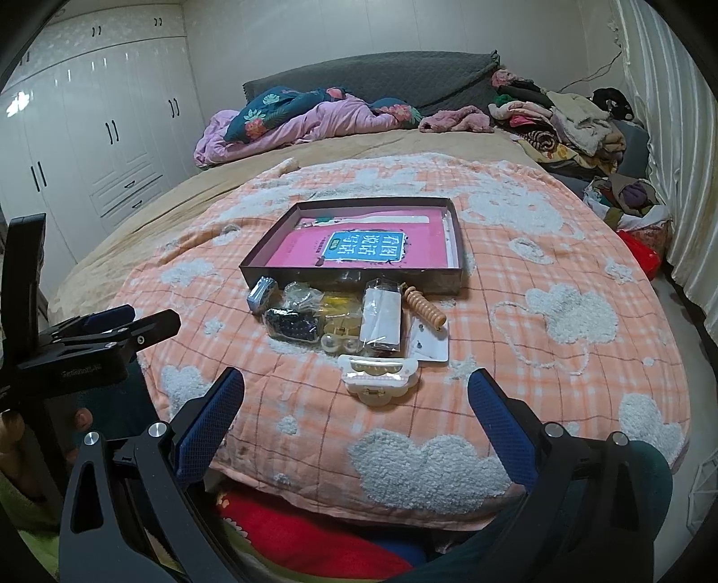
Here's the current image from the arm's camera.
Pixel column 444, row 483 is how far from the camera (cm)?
Pixel column 444, row 483 sits about 19.2 cm away.
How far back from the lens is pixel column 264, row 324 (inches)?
Maybe 13.4 in.
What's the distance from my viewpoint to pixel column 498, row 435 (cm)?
It's 8.0 cm away.
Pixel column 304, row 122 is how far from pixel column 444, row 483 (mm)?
Somewhere around 1755 mm.
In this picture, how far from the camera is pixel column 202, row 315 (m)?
Somewhere near 0.365 m.
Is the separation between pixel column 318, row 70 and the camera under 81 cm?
nope
